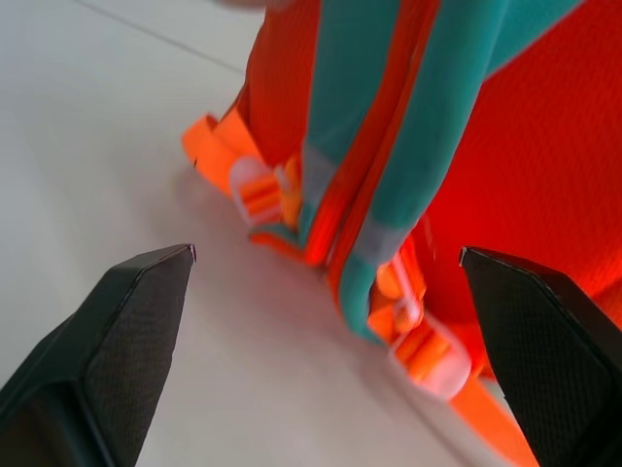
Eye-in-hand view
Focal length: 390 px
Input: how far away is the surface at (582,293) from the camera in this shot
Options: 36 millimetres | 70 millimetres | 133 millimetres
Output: 70 millimetres
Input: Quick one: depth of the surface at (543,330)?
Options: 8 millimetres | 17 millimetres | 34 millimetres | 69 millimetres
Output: 69 millimetres
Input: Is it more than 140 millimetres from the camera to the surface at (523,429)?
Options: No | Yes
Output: No
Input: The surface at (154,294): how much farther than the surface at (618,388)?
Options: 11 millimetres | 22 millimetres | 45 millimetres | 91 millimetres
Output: 22 millimetres
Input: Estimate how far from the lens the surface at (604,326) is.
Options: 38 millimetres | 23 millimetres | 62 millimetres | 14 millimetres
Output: 62 millimetres
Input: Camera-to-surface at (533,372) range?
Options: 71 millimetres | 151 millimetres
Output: 71 millimetres
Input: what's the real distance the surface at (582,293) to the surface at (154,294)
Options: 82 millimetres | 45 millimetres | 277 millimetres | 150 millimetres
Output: 82 millimetres
